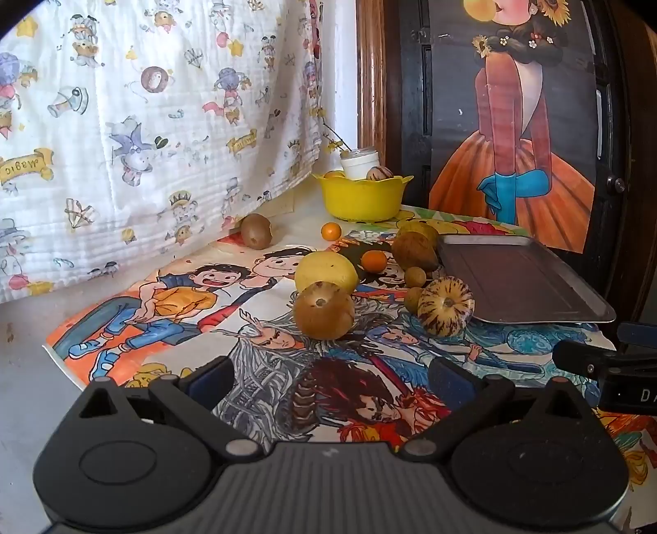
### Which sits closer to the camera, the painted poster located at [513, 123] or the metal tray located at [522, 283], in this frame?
The metal tray

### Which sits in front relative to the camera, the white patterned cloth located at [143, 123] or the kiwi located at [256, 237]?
The white patterned cloth

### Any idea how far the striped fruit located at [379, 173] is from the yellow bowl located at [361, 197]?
5.9 cm

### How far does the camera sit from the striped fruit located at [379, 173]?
55.7 cm

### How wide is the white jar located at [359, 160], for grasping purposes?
7.9 cm

